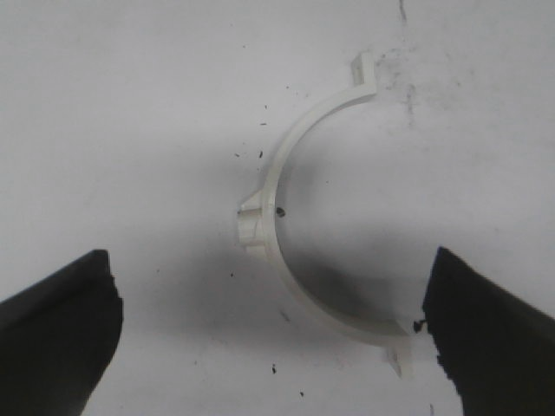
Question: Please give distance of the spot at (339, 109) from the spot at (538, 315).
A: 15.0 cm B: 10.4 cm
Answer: A

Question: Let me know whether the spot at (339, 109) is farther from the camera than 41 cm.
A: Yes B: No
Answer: B

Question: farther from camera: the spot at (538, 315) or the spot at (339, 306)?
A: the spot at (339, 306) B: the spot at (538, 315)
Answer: A

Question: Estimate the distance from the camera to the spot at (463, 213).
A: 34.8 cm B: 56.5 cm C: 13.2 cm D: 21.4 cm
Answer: D

